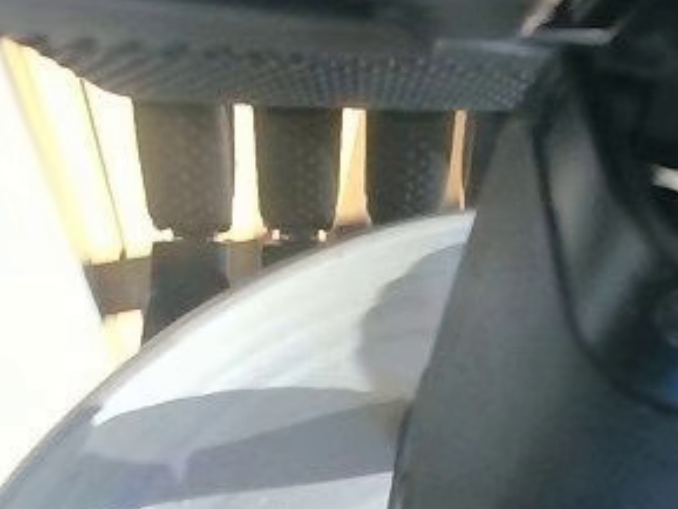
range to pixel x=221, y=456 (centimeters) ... 11.9
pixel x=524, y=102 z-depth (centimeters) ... 6.7
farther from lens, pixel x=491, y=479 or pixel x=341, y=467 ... pixel x=341, y=467
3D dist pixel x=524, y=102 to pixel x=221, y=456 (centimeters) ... 8.0
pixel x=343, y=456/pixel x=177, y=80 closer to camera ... pixel x=177, y=80
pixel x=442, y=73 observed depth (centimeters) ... 6.8
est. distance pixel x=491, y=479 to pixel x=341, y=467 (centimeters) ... 5.7
